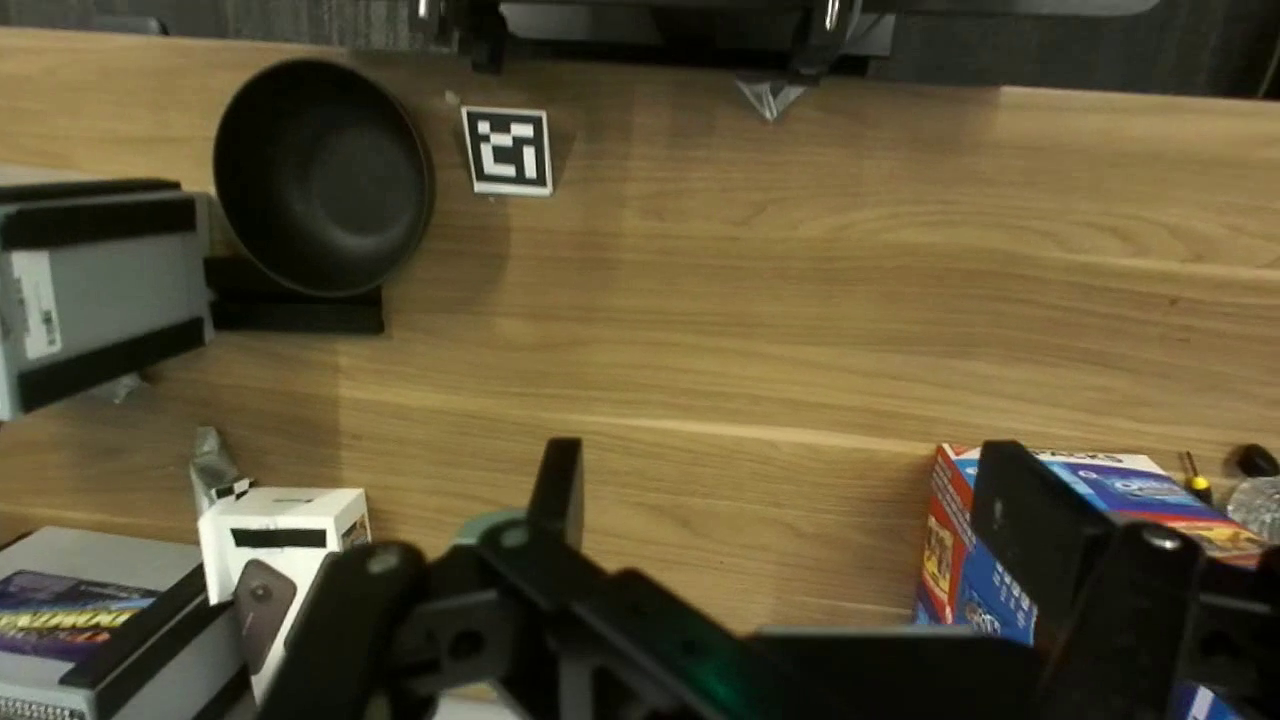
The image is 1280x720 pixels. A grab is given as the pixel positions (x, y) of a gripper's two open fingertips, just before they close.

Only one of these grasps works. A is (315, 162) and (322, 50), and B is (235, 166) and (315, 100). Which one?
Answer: A

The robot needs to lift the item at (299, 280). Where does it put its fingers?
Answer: [[318, 47], [334, 144]]

